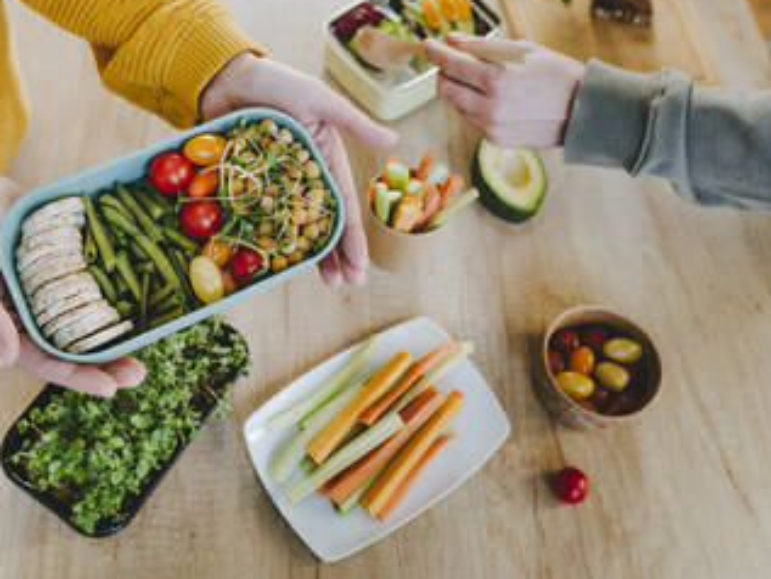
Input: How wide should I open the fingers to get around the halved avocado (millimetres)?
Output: 62
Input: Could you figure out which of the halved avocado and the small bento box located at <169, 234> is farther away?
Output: halved avocado
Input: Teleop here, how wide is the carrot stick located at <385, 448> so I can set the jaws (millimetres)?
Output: 11
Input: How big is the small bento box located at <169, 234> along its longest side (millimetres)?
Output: 228
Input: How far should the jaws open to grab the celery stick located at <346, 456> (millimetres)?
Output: 12
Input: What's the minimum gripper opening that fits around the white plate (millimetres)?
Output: 127
